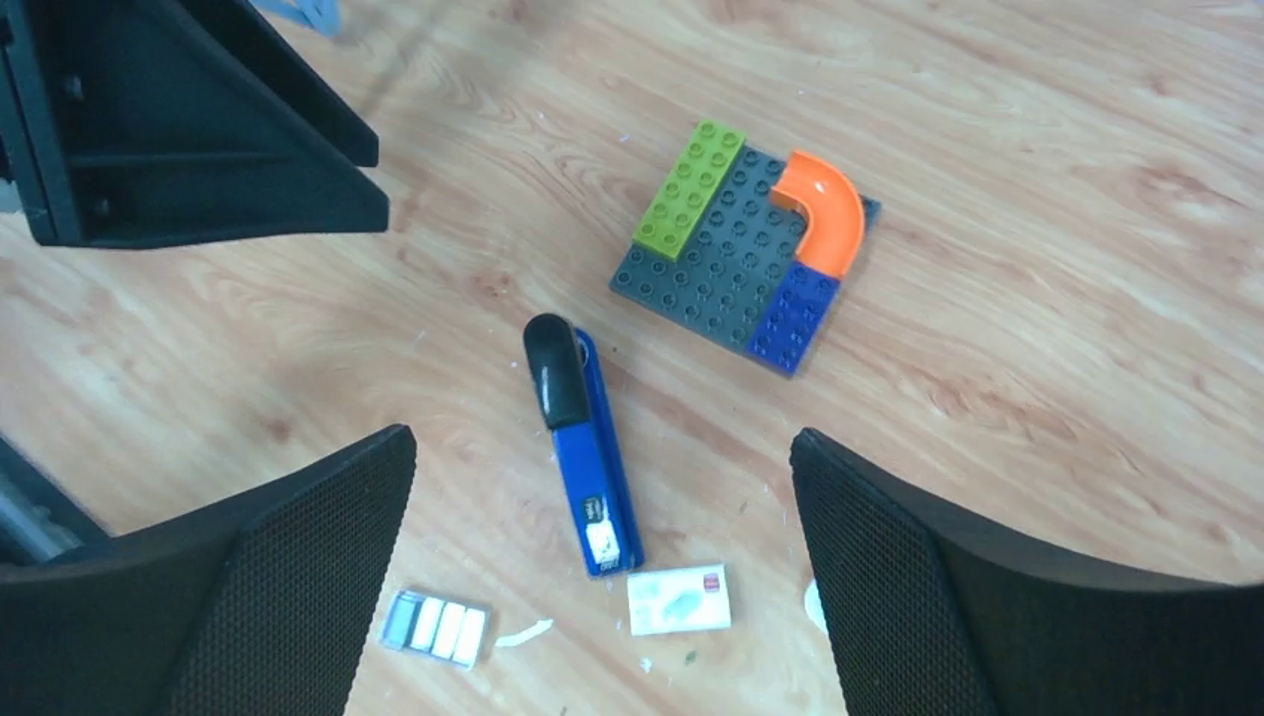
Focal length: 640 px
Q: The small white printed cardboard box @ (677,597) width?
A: 32 mm
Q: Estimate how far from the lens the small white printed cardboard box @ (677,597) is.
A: 349 mm
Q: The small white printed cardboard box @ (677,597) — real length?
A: 54 mm
